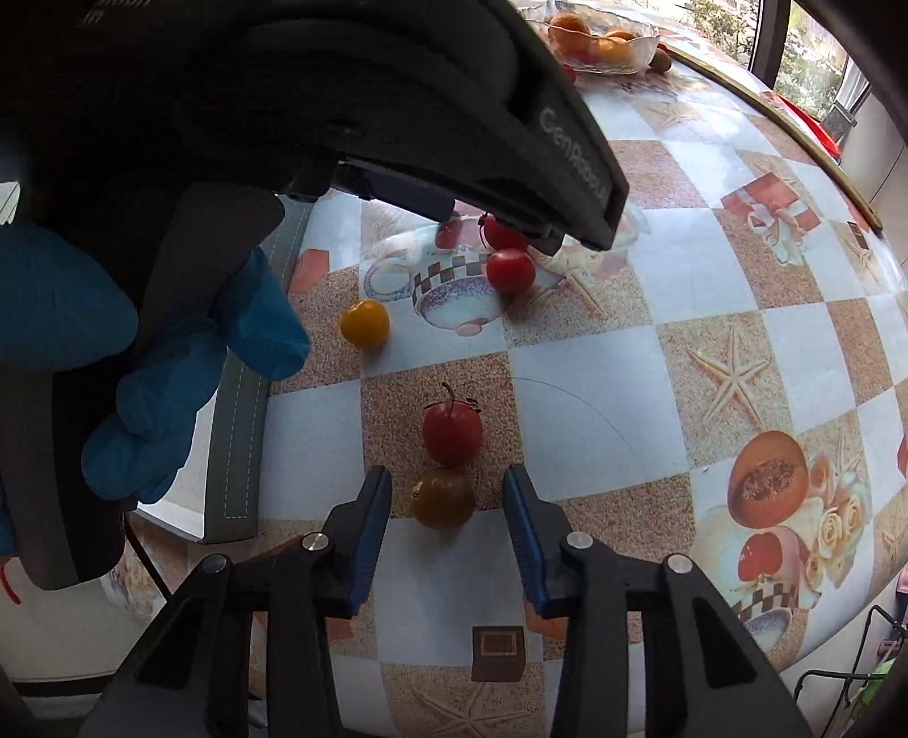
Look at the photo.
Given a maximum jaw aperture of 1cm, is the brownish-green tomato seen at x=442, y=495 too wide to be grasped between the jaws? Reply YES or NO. YES
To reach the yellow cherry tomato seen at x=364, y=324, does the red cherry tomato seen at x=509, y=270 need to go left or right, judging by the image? Left
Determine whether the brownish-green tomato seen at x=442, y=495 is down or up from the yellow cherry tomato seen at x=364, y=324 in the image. Down
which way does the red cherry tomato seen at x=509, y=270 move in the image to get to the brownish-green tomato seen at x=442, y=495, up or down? Down
